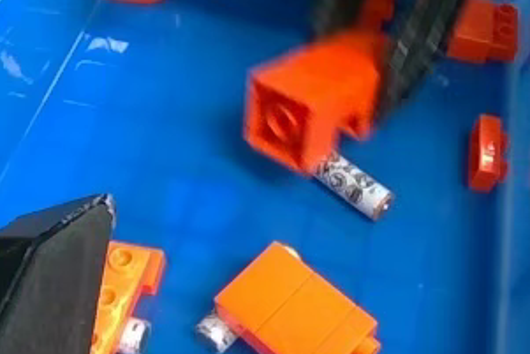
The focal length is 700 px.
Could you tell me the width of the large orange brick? 2 inches
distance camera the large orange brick 9 inches
